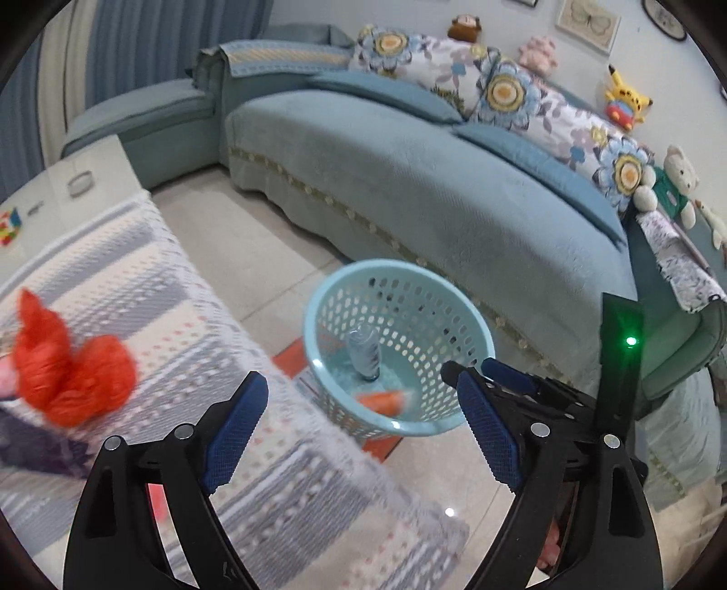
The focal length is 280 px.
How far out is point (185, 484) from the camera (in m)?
0.047

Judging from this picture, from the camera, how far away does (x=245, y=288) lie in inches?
30.05

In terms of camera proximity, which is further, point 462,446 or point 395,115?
point 395,115

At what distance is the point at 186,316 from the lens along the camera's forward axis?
224mm

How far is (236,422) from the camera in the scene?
79mm

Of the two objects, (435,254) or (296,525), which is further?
(435,254)

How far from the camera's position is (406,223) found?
0.660 meters

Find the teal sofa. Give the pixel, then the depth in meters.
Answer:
(408,181), 0.595 meters

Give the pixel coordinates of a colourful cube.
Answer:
[9, 227]

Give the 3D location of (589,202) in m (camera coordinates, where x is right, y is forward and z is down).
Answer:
(0.713, 0.625, -0.310)

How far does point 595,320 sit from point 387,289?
1.564 feet

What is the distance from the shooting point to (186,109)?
0.783 metres

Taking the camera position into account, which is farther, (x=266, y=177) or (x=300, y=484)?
(x=266, y=177)

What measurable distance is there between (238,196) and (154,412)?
3.604 feet

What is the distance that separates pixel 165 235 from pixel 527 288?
2.213 feet

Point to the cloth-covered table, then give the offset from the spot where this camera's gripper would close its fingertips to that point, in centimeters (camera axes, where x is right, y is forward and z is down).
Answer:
(136, 295), offset (-23.6, 9.1, -4.0)

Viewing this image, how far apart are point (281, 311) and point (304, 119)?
1.862ft

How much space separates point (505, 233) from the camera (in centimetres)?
52.2

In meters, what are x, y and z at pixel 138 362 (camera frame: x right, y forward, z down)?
(-0.197, 0.181, 0.055)

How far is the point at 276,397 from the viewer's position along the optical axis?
0.200 meters

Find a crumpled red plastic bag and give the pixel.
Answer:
(72,362)
